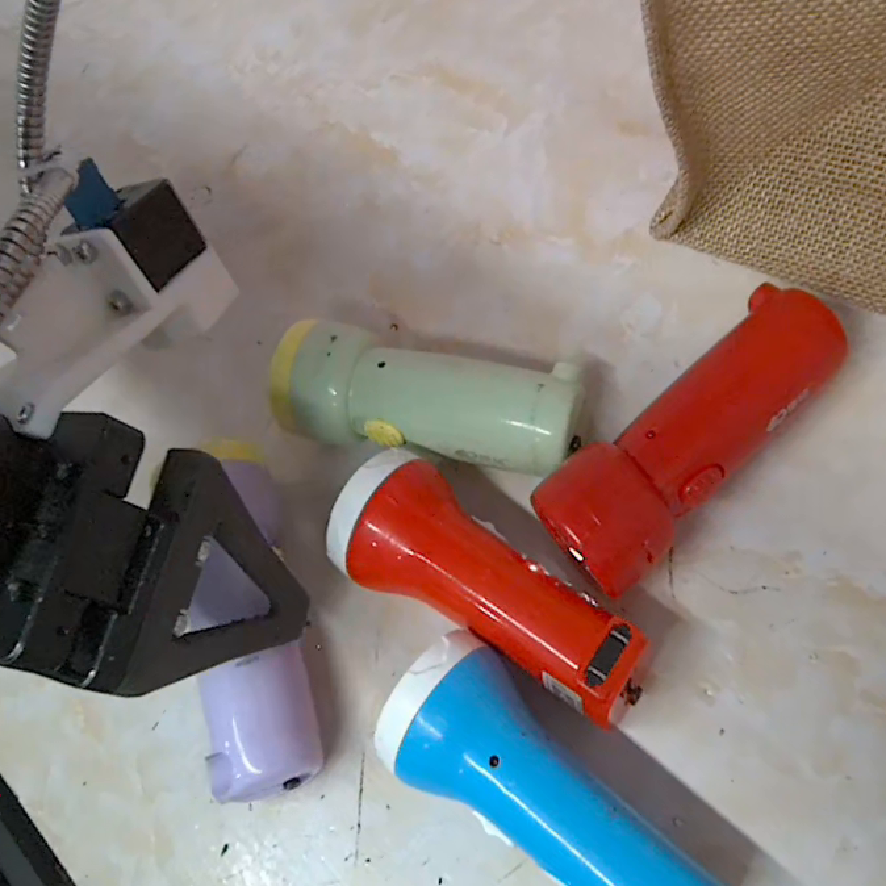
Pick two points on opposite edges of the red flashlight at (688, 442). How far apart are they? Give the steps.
Real size ~ 12.2 cm
Edge pixels: (568, 550), (833, 313)
Apparent size = sqrt((833 - 568)**2 + (550 - 313)**2) = 356 px
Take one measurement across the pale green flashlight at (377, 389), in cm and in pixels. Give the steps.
Real size ~ 12.2 cm
Edge pixels: (269, 371), (576, 423)
Apparent size = sqrt((576 - 269)**2 + (423 - 371)**2) = 311 px
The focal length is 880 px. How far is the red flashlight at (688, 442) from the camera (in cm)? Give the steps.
Distance = focal length * real size / apparent size = 880 * 12.2 / 356 = 30.2 cm
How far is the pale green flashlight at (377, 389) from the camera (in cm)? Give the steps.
Distance = focal length * real size / apparent size = 880 * 12.2 / 311 = 34.5 cm
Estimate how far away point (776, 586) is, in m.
0.310
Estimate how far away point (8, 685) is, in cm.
36.9
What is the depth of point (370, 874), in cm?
30.4
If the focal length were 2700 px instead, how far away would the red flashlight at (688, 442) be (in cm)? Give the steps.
Distance = focal length * real size / apparent size = 2700 * 12.2 / 356 = 92.5 cm
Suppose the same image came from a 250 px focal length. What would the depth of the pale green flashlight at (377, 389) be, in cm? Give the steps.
Distance = focal length * real size / apparent size = 250 * 12.2 / 311 = 9.8 cm
